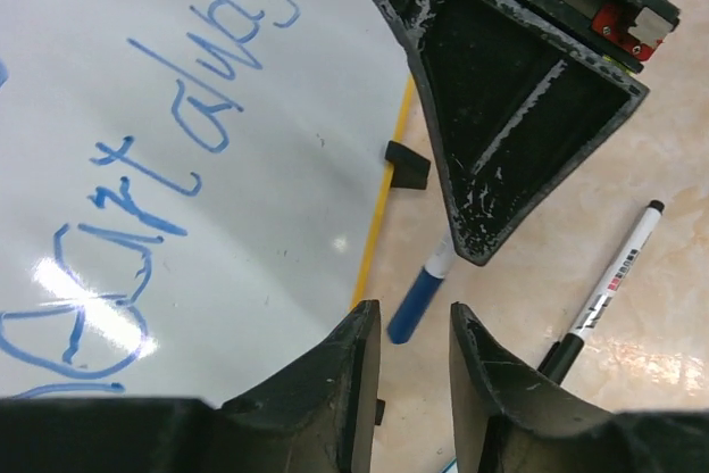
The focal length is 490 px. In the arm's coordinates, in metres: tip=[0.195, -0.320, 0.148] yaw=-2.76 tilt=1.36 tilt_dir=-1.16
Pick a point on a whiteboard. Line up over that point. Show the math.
Whiteboard: pixel (159, 115)
Where the gripper would land: (448, 403)
Error right in the image ≈ -0.119 m
Error up in the image ≈ 0.110 m
Image right, in the arm's axes = (cos(yaw), sin(yaw)) = (cos(-2.76), sin(-2.76)) = (-0.928, -0.372)
Image up, in the arm's axes = (-sin(yaw), cos(yaw)) = (0.372, -0.928)
Move = error right * image right + error up * image up = -0.119 * (-0.928, -0.372) + 0.110 * (0.372, -0.928) = (0.151, -0.058) m
Target = tip + move = (0.195, -0.320) + (0.151, -0.058) = (0.346, -0.378) m
Distance to move = sqrt(0.151^2 + (-0.058)^2) = 0.162 m
Lined up to begin with (within 0.02 m)? 0.162 >= 0.02, so no
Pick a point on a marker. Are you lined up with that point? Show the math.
Marker: pixel (564, 349)
Where the gripper would land: (448, 403)
Error right in the image ≈ 0.064 m
Error up in the image ≈ 0.024 m
Image right, in the arm's axes = (cos(yaw), sin(yaw)) = (cos(-2.76), sin(-2.76)) = (-0.928, -0.372)
Image up, in the arm's axes = (-sin(yaw), cos(yaw)) = (0.372, -0.928)
Move = error right * image right + error up * image up = 0.064 * (-0.928, -0.372) + 0.024 * (0.372, -0.928) = (-0.050, -0.046) m
Target = tip + move = (0.195, -0.320) + (-0.050, -0.046) = (0.145, -0.366) m
Distance to move = sqrt((-0.050)^2 + (-0.046)^2) = 0.068 m
Lined up (within 0.02 m)? 0.068 >= 0.02, so no
